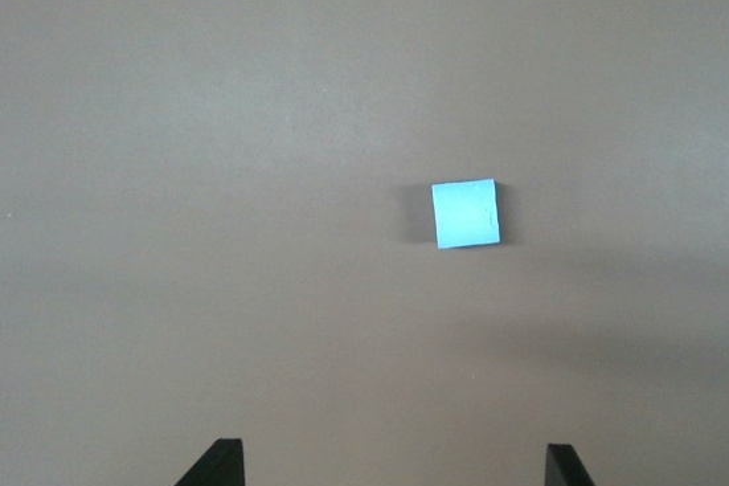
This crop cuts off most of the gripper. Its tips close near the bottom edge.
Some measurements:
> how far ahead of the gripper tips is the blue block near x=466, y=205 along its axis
Approx. 0.328 metres.
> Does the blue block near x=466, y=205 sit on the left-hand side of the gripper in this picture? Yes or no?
No
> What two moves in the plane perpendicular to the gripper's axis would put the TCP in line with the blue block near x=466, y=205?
0.046 metres right and 0.102 metres up.
